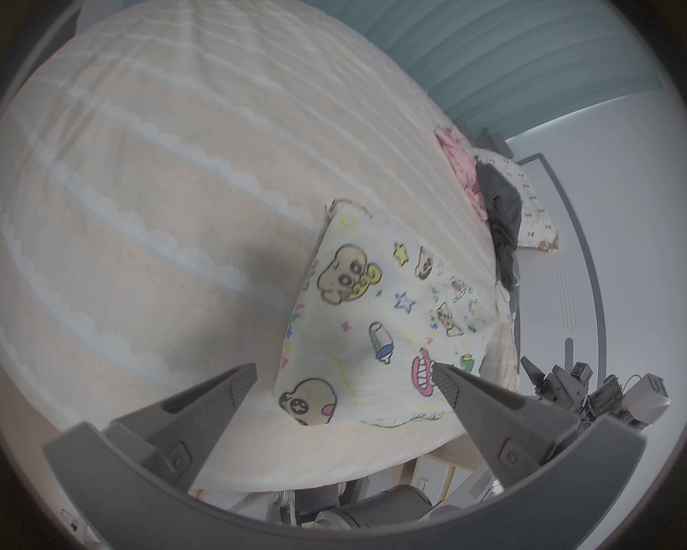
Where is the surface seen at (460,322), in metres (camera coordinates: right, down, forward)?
(0.161, 0.065, 0.228)

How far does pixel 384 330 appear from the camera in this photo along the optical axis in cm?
15.0

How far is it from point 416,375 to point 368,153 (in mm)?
287

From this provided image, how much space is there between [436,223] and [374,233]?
23.3cm

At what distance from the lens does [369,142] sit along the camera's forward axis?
0.25m

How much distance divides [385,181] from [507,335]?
0.74 meters

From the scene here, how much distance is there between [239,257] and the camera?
128 mm

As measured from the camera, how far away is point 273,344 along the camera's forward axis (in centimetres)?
13.1

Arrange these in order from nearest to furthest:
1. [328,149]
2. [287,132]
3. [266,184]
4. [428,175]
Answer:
[266,184], [287,132], [328,149], [428,175]

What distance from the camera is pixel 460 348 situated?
0.20 metres

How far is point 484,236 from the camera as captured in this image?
1.773 ft

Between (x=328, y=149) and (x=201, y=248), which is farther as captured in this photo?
(x=328, y=149)

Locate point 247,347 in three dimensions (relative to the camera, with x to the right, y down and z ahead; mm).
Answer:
(-68, 51, 119)

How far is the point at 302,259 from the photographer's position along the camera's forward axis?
0.16 meters

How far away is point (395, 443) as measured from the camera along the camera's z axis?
18.1 cm

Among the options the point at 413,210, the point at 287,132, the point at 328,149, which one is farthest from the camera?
the point at 413,210

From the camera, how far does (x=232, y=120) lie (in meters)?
0.14

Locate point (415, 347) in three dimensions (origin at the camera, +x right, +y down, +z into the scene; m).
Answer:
(0.065, 0.066, 0.158)

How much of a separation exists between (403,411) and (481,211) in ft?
2.23

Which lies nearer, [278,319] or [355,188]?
[278,319]

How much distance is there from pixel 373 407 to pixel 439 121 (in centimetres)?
97.9

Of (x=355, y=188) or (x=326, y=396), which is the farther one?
(x=355, y=188)

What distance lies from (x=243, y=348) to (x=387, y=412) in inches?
4.92
